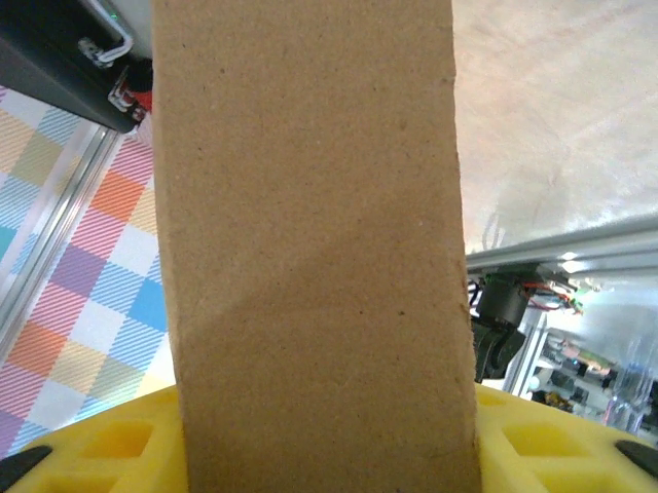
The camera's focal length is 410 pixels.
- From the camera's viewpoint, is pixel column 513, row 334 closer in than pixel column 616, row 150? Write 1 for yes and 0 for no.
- 0
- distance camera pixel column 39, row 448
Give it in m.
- Approx. 0.064m
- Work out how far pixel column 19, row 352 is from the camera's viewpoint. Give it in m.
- Approx. 0.807m
